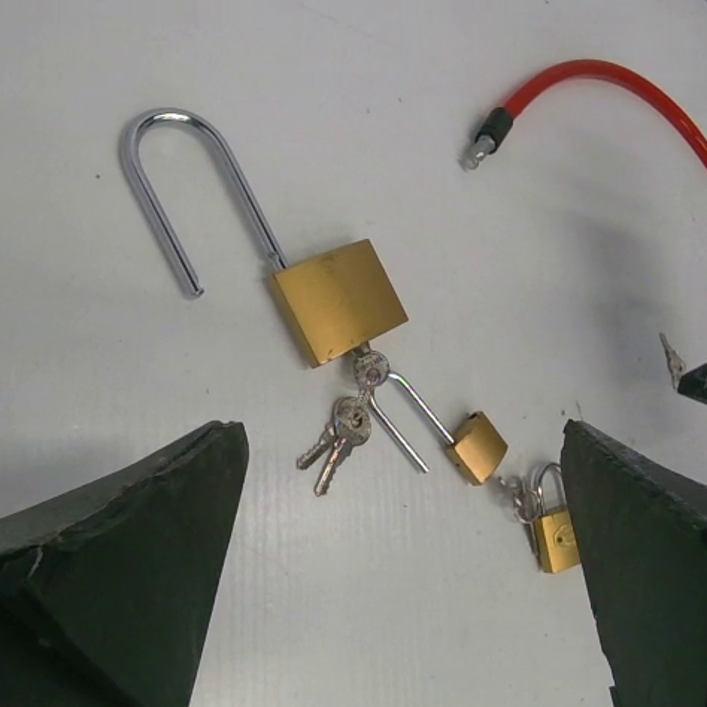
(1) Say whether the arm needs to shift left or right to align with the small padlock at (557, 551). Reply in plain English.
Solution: Right, no doubt.
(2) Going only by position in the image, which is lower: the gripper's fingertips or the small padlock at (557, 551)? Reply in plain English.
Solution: In the image, the small padlock at (557, 551) appears lower than the gripper's fingertips.
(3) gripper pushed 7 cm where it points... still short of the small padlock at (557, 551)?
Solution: nope
